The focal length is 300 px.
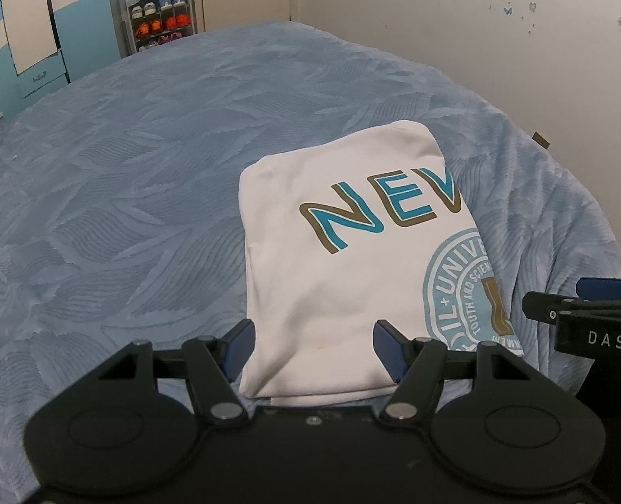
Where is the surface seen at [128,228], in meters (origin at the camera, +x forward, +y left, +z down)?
(0.271, 0.192, -0.026)

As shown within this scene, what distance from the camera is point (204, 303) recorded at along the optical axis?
233mm

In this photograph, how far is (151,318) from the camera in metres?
0.22

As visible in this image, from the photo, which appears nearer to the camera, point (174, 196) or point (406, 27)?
point (174, 196)

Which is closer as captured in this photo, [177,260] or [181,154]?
[177,260]

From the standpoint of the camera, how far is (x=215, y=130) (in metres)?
0.39

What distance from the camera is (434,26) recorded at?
3.549 feet

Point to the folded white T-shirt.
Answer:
[341,249]

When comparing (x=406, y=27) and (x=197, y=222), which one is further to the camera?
(x=406, y=27)

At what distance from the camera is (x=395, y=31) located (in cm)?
131.2

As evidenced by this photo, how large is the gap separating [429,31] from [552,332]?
155.5cm

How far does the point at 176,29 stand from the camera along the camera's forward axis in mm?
1520

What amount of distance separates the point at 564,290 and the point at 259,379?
34.9cm

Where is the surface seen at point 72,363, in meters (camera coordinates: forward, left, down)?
(0.183, 0.208, 0.095)

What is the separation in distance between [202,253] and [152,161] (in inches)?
7.00

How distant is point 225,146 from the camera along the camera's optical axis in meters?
0.37

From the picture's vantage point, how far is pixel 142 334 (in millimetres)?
209

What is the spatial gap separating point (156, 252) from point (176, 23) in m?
2.20
